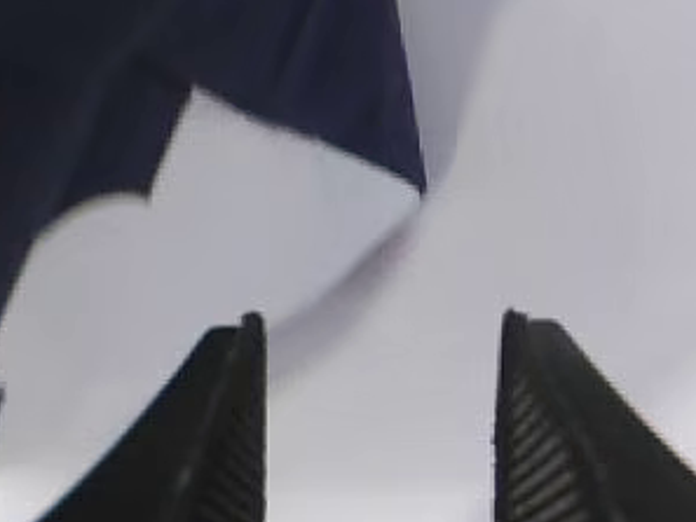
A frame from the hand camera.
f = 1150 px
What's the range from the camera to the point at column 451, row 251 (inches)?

12.1 inches

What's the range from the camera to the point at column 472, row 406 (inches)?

11.8 inches

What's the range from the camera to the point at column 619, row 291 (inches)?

11.6 inches

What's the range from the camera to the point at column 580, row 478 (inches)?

3.5 inches

